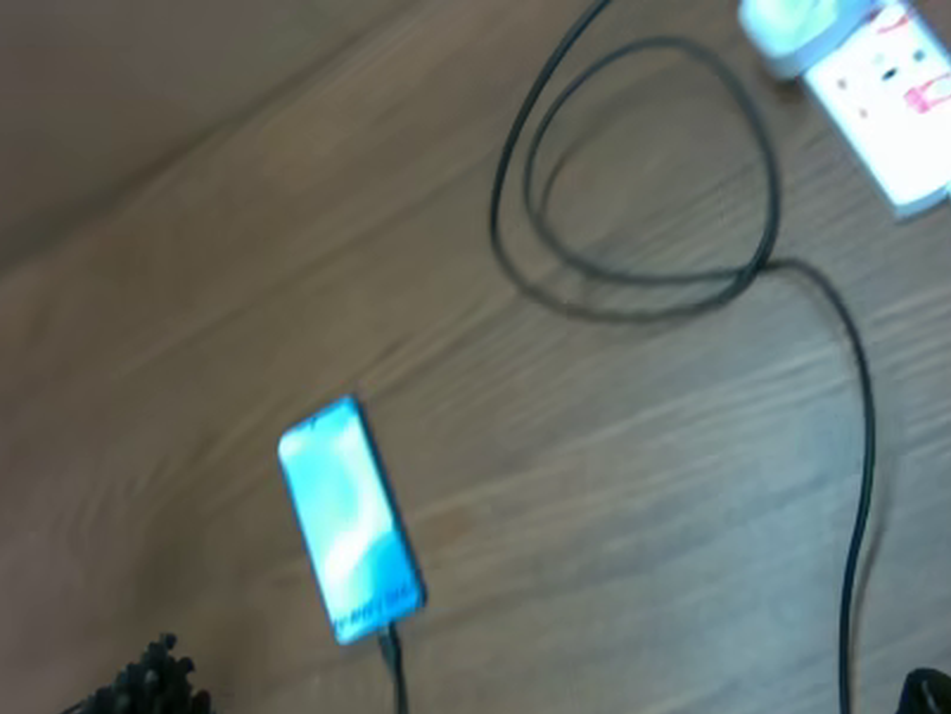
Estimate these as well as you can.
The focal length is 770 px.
(1) Looking at this picture, how long is the phone at (326, 451)? (Unit: mm)
Solution: 156mm
(2) How far away from the viewer does the phone at (326, 451) sit? (Unit: mm)
Solution: 548mm
